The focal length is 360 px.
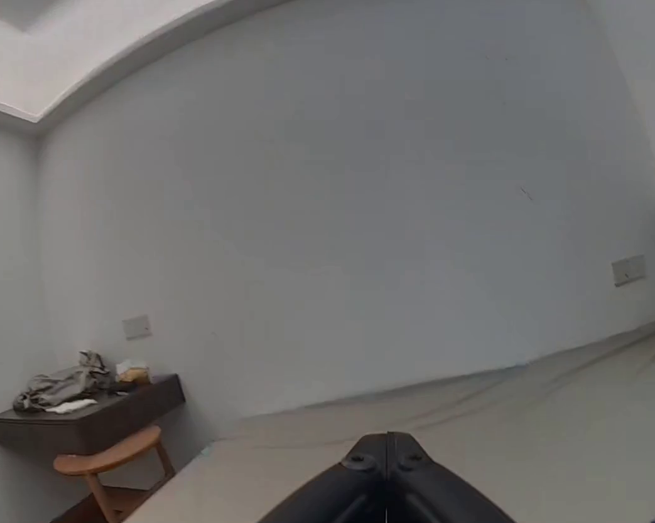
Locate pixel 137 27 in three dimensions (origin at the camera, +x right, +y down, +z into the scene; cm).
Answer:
(-109.1, -127.9, 153.8)

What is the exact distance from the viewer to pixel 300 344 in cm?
139.1

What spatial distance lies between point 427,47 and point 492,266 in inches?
37.94

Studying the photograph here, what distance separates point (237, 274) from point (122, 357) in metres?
0.813

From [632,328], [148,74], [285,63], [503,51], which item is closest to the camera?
[632,328]

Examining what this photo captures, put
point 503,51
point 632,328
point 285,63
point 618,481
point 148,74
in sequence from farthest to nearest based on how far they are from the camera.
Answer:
point 148,74, point 285,63, point 503,51, point 632,328, point 618,481

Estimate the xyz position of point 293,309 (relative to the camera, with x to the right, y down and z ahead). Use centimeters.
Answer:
(-13.6, 18.8, 140.0)

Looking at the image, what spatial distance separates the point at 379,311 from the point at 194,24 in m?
1.621

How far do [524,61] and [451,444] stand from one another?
149.6 cm

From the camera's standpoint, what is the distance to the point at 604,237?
1122mm

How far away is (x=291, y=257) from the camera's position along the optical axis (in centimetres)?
140.6

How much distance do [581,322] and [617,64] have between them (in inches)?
47.98

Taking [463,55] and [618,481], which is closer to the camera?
[618,481]

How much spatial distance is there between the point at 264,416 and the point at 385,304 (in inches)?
27.32

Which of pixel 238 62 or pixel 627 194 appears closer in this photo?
pixel 627 194

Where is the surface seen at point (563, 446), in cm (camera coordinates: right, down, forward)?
(51.0, 41.3, 59.4)

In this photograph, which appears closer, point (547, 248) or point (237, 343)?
point (547, 248)

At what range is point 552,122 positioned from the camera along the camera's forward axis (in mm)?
1181

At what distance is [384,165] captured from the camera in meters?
1.332

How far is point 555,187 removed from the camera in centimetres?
117.6

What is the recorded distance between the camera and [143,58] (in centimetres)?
156.8

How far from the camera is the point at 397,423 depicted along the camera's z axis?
1.013 meters

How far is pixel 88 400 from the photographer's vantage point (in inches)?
46.48
